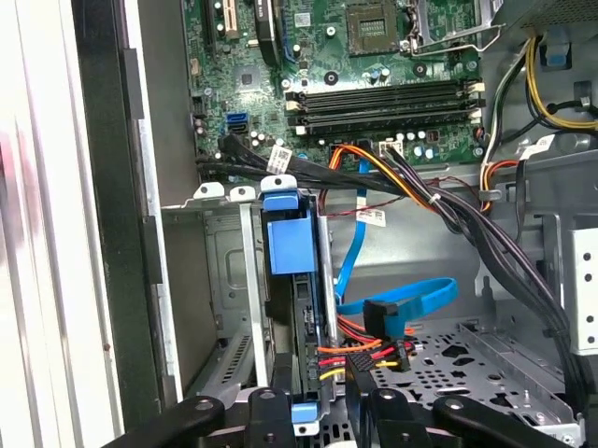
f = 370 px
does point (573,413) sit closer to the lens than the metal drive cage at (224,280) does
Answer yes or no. Yes
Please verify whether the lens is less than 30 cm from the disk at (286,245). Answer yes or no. Yes
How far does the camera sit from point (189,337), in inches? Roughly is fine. Point (189,337) sits about 10 in away.
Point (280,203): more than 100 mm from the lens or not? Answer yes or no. Yes
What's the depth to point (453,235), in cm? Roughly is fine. Its depth is about 34 cm.
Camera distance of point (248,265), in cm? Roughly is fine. Roughly 19 cm.
